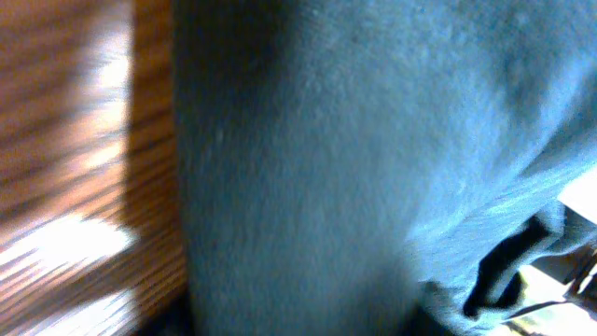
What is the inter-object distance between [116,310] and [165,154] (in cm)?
5.0

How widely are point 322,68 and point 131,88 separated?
0.04 metres

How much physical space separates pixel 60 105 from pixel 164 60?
0.81 inches

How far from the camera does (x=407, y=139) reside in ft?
0.30

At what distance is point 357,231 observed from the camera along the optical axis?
0.275 ft

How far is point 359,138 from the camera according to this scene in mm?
83

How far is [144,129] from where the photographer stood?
0.07 meters

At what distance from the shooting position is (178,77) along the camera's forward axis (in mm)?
68

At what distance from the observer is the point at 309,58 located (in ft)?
0.23

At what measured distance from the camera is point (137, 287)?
0.280ft

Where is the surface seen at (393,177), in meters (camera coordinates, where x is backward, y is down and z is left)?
(-0.091, 0.003, -0.028)

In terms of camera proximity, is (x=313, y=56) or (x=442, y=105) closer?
(x=313, y=56)

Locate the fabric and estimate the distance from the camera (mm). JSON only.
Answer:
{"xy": [354, 140], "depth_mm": 82}

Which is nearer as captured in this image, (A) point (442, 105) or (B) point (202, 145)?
(B) point (202, 145)

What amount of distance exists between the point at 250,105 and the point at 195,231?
0.110 ft

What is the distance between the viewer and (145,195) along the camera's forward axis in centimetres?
7.4

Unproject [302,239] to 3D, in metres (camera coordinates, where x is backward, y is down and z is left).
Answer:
(-0.077, 0.018, -0.001)

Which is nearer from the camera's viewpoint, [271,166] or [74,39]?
[74,39]
